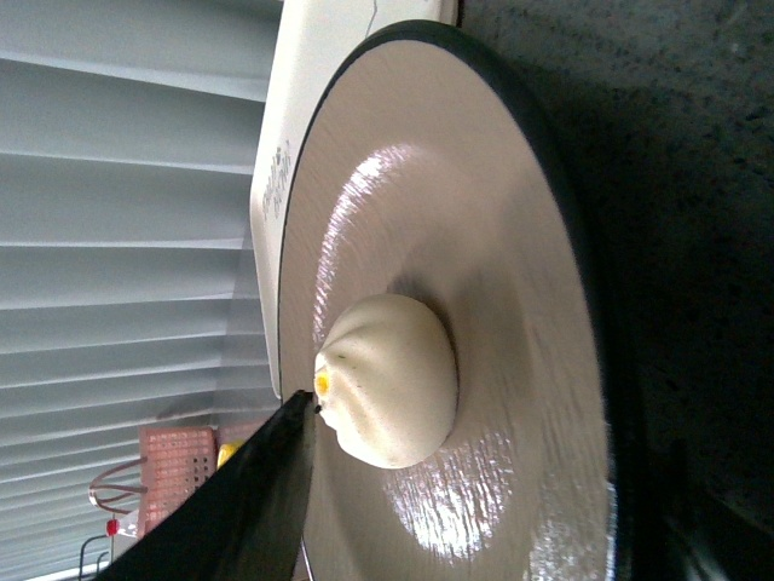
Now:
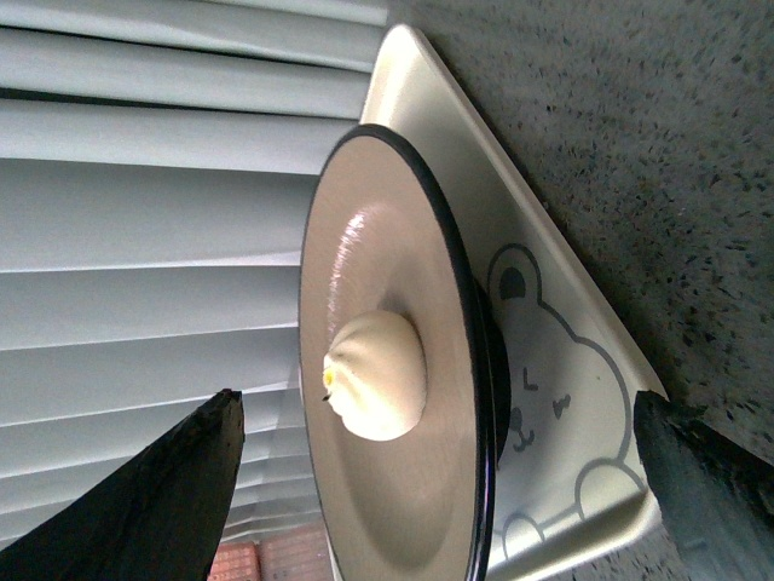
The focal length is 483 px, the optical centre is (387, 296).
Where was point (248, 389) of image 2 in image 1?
[206, 241]
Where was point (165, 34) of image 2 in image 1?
out of view
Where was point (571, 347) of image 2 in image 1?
out of view
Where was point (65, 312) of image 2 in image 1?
[31, 119]
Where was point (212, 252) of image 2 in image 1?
[172, 62]
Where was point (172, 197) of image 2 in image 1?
[135, 0]
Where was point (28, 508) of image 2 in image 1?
out of view
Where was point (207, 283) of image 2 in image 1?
[168, 111]
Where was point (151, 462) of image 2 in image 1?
on the gripper
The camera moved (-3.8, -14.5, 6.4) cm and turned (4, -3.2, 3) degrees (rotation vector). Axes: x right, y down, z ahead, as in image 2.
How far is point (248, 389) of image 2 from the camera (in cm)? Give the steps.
Match in image 1: (206, 241)
Lens distortion: small
With the camera's turn undone = (206, 241) rotated by (-4, 3.2, -3) degrees = (235, 284)
Disparity in y = 284 − 389 = -105 px
Pixels from centre = 284 − 296 = -12 px
Depth = (focal length × move down − pixels from centre × move ahead) ÷ disparity = (483 × (-14.5) − (-12) × 6.4) ÷ (-105) = (-7003.5 − (-76.8)) ÷ (-105) = -6926.7 ÷ (-105) = 66.0 cm
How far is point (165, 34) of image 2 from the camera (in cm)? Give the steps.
Match in image 1: out of view, so can't triangulate
Estimated depth ≈ 27.4 cm
